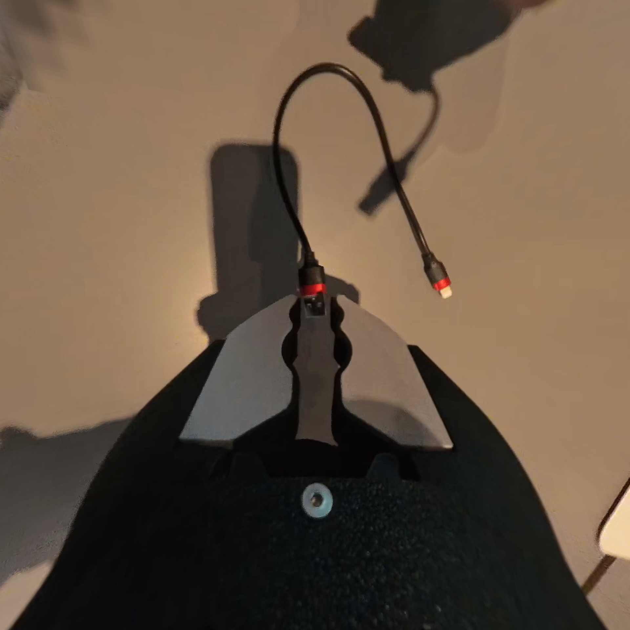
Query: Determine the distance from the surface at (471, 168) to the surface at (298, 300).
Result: 14.7 cm
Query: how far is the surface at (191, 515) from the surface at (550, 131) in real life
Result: 26.8 cm
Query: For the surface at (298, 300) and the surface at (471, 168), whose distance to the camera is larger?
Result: the surface at (471, 168)
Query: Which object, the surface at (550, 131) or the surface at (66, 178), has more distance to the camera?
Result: the surface at (550, 131)
